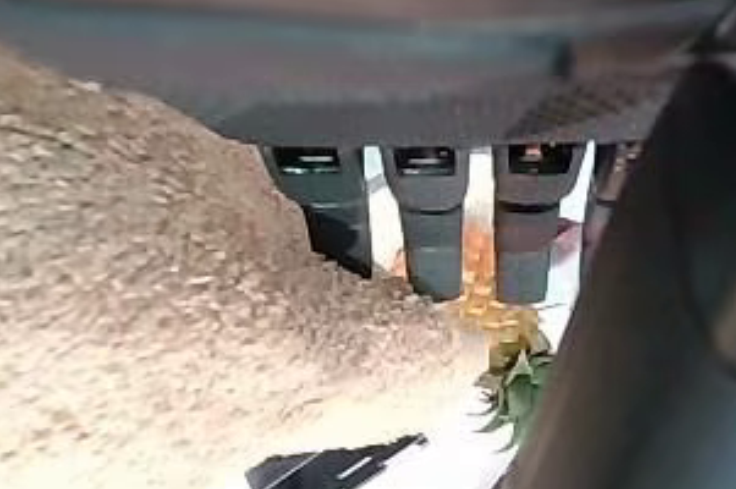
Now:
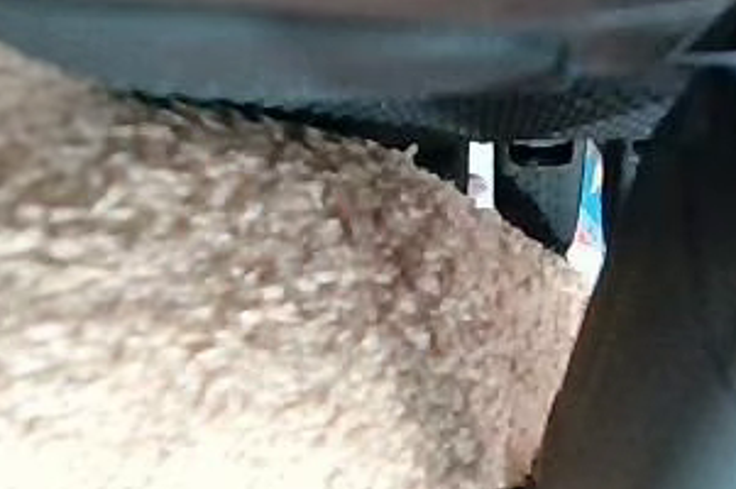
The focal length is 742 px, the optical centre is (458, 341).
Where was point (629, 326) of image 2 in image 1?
on the gripper
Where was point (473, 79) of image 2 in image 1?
on the gripper
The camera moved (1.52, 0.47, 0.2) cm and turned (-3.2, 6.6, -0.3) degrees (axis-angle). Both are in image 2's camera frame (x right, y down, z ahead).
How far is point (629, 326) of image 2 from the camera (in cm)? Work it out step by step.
Match in image 1: it moves with the camera, so can't triangulate
Depth by eye ≈ 6.8 cm
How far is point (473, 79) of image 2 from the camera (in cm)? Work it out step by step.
Match in image 1: it moves with the camera, so can't triangulate
Depth by eye ≈ 6.3 cm
